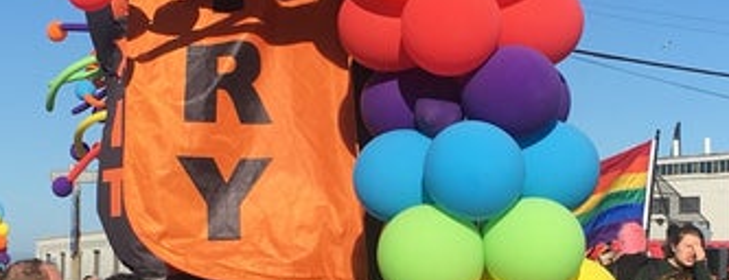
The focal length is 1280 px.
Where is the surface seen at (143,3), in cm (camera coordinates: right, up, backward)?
(-88, 54, -506)

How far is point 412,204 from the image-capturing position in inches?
168

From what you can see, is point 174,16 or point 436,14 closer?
point 436,14

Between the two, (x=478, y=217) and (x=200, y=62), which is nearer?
(x=478, y=217)

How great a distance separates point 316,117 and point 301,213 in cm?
39

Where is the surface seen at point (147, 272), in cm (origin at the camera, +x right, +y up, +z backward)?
(-89, -54, -520)

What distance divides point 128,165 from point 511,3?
66.8 inches

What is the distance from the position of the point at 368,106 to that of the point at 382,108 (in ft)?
0.33

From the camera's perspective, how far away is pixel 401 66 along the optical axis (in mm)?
4353

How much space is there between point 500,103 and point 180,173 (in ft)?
4.85

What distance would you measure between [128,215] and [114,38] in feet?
2.52

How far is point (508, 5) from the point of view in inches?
169

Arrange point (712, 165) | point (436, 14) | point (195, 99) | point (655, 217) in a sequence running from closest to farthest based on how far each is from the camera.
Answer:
point (436, 14) < point (195, 99) < point (655, 217) < point (712, 165)

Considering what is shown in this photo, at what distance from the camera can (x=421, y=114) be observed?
435 centimetres

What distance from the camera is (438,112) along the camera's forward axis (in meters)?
4.32

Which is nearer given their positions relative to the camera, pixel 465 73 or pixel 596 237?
pixel 465 73

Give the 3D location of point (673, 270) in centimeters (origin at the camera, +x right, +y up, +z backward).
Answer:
(203, -86, -844)

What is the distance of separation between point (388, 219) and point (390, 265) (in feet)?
0.91

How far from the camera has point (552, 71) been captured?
4.23 meters

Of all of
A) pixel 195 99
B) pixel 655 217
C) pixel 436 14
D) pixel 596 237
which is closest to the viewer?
pixel 436 14

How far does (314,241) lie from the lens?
5.09 meters

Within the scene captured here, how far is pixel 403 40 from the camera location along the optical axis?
13.8 feet

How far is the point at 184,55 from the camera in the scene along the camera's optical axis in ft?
16.7
